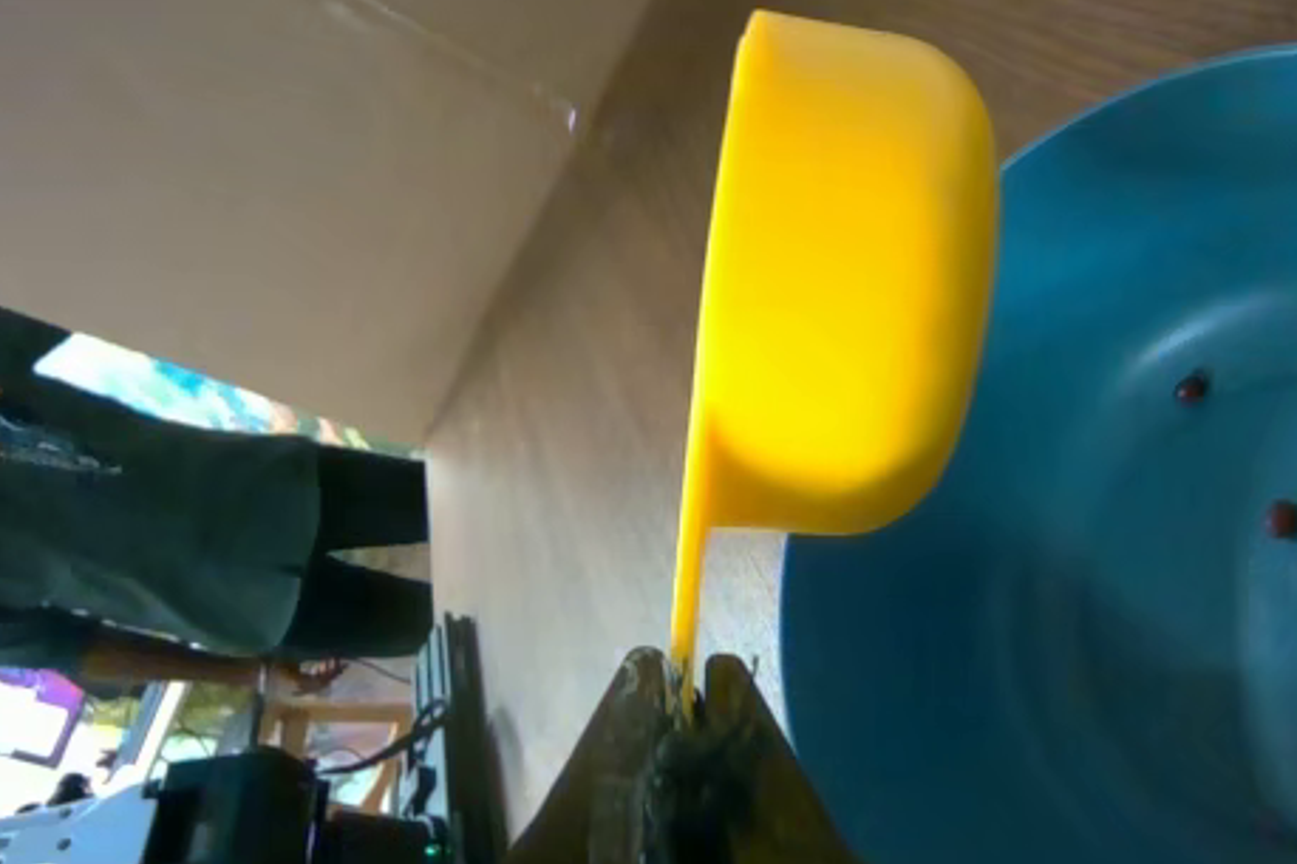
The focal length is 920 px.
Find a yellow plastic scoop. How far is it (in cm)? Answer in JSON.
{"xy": [853, 211], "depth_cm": 9.3}
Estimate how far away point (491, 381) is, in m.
0.868
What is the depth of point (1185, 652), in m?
0.201
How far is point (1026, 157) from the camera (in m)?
0.200
